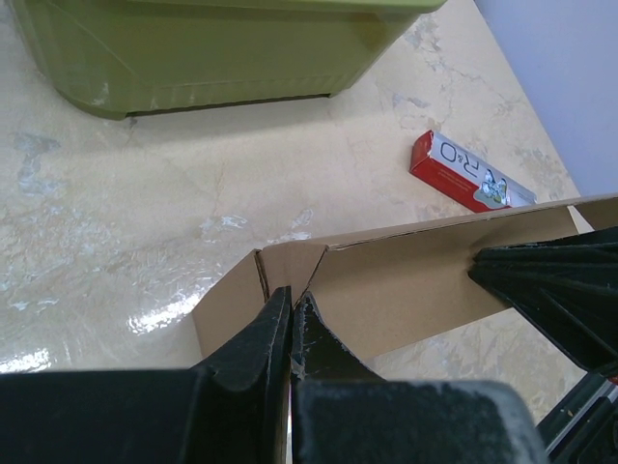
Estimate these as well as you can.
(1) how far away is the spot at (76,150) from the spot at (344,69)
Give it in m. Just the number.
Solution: 0.265
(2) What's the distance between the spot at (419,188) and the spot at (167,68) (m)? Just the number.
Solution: 0.326
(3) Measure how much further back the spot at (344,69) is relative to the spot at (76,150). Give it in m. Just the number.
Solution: 0.071
